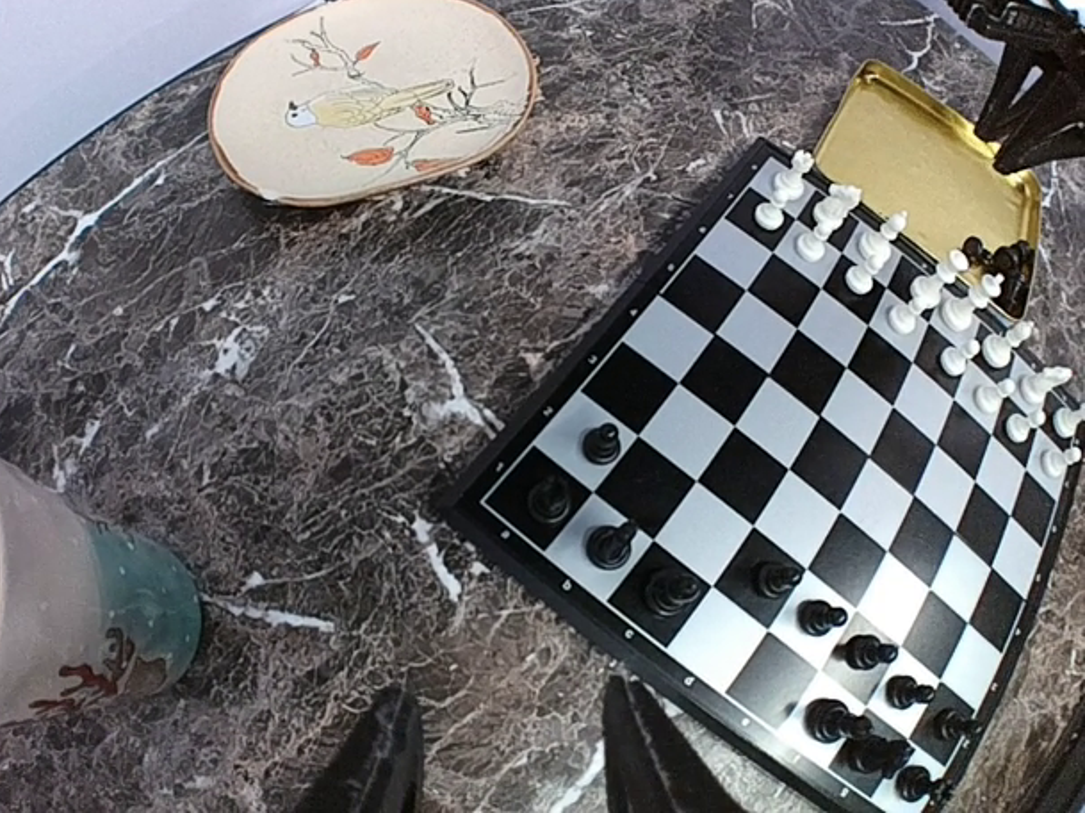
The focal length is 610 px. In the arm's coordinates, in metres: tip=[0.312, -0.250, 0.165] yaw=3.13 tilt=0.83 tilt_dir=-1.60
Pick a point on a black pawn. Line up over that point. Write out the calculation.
Black pawn: at (822, 617)
Where the gripper would land: (504, 669)
Gap right in the picture ≈ 0.128 m
Gap up in the picture ≈ 0.010 m
Picture right, in the arm's axes = (cos(yaw), sin(yaw)) = (cos(3.13), sin(3.13)) = (-1.000, 0.012)
Picture up, in the arm's axes = (-sin(yaw), cos(yaw)) = (-0.012, -1.000)
Move = gap right × picture right + gap up × picture up = 0.128 × (-1.000, 0.012) + 0.010 × (-0.012, -1.000) = (-0.128, -0.008) m
New position = tip + move = (0.312, -0.250) + (-0.128, -0.008) = (0.184, -0.258) m
Distance to move = √((-0.128)² + (-0.008)²) = 0.128 m
Lined up before moving (within 0.02 m)? 0.128 ≥ 0.02, so no
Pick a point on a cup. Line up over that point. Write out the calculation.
Cup: at (73, 612)
Where the gripper would land: (504, 669)
Gap right in the picture ≈ -0.127 m
Gap up in the picture ≈ 0.010 m
Picture right, in the arm's axes = (cos(yaw), sin(yaw)) = (cos(3.13), sin(3.13)) = (-1.000, 0.012)
Picture up, in the arm's axes = (-sin(yaw), cos(yaw)) = (-0.012, -1.000)
Move = gap right × picture right + gap up × picture up = -0.127 × (-1.000, 0.012) + 0.010 × (-0.012, -1.000) = (0.127, -0.012) m
New position = tip + move = (0.312, -0.250) + (0.127, -0.012) = (0.439, -0.262) m
Distance to move = √(0.127² + (-0.012)²) = 0.128 m
Lined up before moving (within 0.02 m)? 0.128 ≥ 0.02, so no
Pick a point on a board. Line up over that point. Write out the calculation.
Board: at (793, 434)
Where the gripper would land: (504, 669)
Gap right in the picture ≈ 0.130 m
Gap up in the picture ≈ 0.093 m
Picture right, in the arm's axes = (cos(yaw), sin(yaw)) = (cos(3.13), sin(3.13)) = (-1.000, 0.012)
Picture up, in the arm's axes = (-sin(yaw), cos(yaw)) = (-0.012, -1.000)
Move = gap right × picture right + gap up × picture up = 0.130 × (-1.000, 0.012) + 0.093 × (-0.012, -1.000) = (-0.131, -0.091) m
New position = tip + move = (0.312, -0.250) + (-0.131, -0.091) = (0.181, -0.341) m
Distance to move = √((-0.131)² + (-0.091)²) = 0.160 m
Lined up before moving (within 0.02 m)? 0.160 ≥ 0.02, so no
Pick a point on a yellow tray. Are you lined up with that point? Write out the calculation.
Yellow tray: at (893, 143)
Where the gripper would land: (504, 669)
Gap right in the picture ≈ 0.278 m
Gap up in the picture ≈ 0.305 m
Picture right, in the arm's axes = (cos(yaw), sin(yaw)) = (cos(3.13), sin(3.13)) = (-1.000, 0.012)
Picture up, in the arm's axes = (-sin(yaw), cos(yaw)) = (-0.012, -1.000)
Move = gap right × picture right + gap up × picture up = 0.278 × (-1.000, 0.012) + 0.305 × (-0.012, -1.000) = (-0.282, -0.302) m
New position = tip + move = (0.312, -0.250) + (-0.282, -0.302) = (0.030, -0.552) m
Distance to move = √((-0.282)² + (-0.302)²) = 0.413 m
Lined up (within 0.02 m)? 0.413 ≥ 0.02, so no
